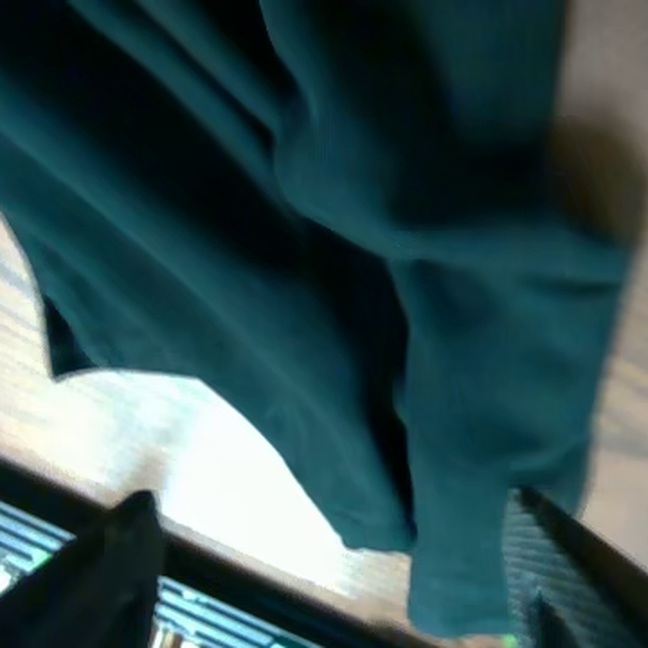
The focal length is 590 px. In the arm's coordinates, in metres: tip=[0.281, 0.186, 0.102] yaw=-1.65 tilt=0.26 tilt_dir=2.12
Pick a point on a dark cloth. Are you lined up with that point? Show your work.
Dark cloth: pixel (256, 168)
Spot straight below the gripper: (400, 265)
Gap right in the picture ≈ -0.046 m
Gap up in the picture ≈ 0.023 m
Picture right, in the arm's axes = (cos(yaw), sin(yaw)) = (cos(-1.65), sin(-1.65)) = (-0.079, -0.997)
Picture up, in the arm's axes = (-sin(yaw), cos(yaw)) = (0.997, -0.079)
Move = gap right × picture right + gap up × picture up = -0.046 × (-0.079, -0.997) + 0.023 × (0.997, -0.079) = (0.027, 0.044) m
Target = tip + move = (0.281, 0.186) + (0.027, 0.044) = (0.308, 0.230) m
Length of the move = √(0.027² + 0.044²) = 0.052 m
Lined up (within 0.02 m)? 0.052 ≥ 0.02, so no
